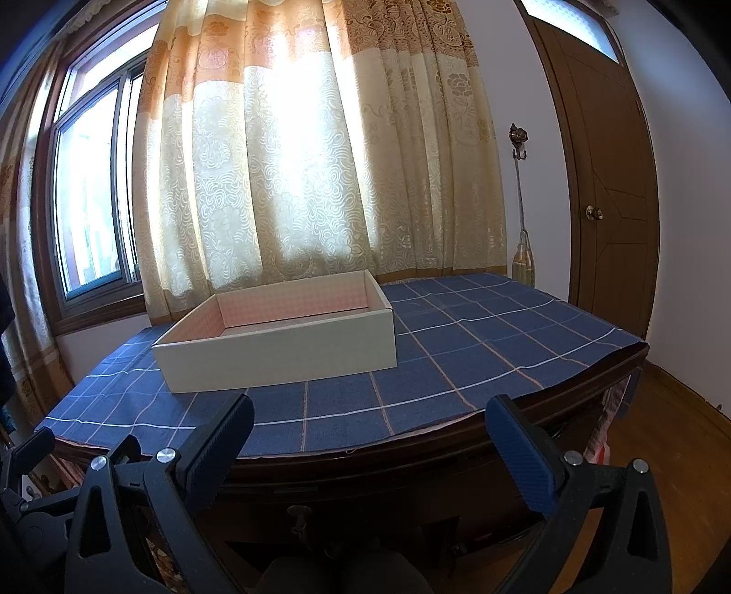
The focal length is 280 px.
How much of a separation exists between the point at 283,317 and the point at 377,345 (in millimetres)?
321

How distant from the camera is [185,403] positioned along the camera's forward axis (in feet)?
1.083

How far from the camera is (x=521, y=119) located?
26.90 inches

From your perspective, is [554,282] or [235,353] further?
[554,282]

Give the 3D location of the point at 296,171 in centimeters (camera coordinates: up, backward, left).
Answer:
(36.7, -64.0, 18.8)

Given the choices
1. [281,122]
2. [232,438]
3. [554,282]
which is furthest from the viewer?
[554,282]

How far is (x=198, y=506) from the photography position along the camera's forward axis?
0.054m

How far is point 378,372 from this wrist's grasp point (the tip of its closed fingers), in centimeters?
25.1

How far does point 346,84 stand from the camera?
0.567 meters

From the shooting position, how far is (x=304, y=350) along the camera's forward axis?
354 millimetres

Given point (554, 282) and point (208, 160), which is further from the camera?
point (554, 282)

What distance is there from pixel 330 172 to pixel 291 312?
36.5 centimetres

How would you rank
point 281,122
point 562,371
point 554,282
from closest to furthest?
point 562,371 → point 281,122 → point 554,282

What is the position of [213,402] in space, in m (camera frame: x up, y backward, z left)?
(-0.123, -0.334, 0.216)

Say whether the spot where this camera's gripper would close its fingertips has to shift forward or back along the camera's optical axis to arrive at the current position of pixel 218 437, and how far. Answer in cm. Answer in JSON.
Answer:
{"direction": "back", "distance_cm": 5.6}

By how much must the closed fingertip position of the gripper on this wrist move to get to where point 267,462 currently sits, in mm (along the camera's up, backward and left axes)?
(-111, -110, 103)

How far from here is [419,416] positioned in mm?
281

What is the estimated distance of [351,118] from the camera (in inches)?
23.89

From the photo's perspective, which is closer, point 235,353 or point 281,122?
point 235,353

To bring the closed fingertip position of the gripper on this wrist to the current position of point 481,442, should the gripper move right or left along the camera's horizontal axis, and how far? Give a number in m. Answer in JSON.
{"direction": "right", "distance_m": 0.126}

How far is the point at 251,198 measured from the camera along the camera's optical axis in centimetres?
64.7

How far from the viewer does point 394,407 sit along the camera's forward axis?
0.987 ft

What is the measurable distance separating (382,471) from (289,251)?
2.010ft

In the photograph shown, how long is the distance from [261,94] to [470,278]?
78.8 cm

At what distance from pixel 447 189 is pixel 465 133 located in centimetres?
17.9

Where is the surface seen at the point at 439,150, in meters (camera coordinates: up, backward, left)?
(0.441, -0.648, -0.188)

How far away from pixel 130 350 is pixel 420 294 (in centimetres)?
78.0
